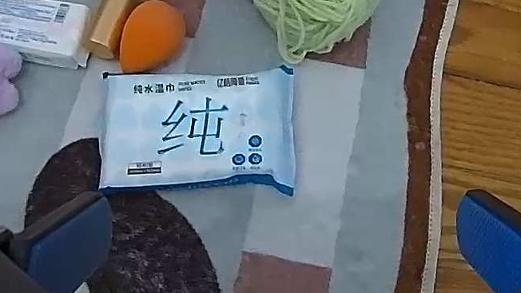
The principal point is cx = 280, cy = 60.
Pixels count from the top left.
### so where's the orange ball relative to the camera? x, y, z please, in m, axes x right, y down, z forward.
-0.081, -0.022, 0.373

